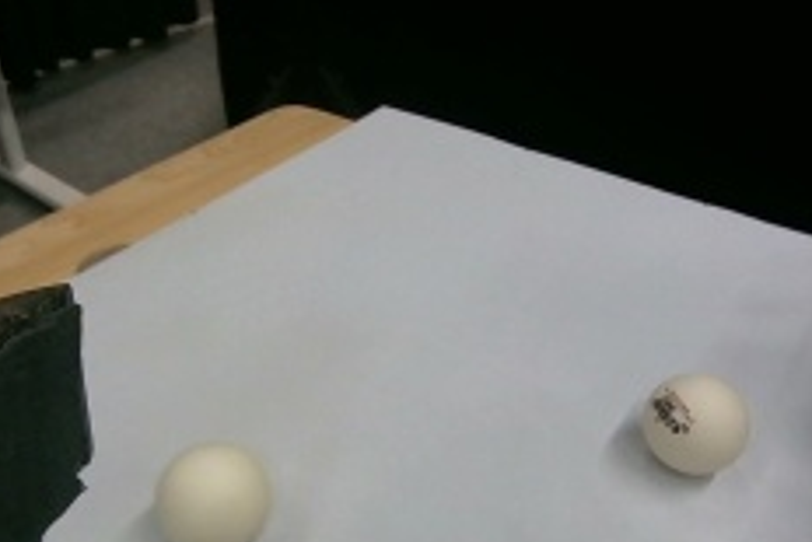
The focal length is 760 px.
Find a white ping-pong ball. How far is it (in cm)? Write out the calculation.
Position in the image: (694, 417)
Edge pixels: (642, 424), (747, 424)
Apparent span = 747 − 642 = 105 px
True span ≈ 3.8 cm
Distance = focal length × true span ÷ apparent span = 760 × 3.8 ÷ 105 = 27.5 cm
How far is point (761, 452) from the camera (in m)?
0.317
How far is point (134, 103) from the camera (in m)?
2.077
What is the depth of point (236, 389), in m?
0.339
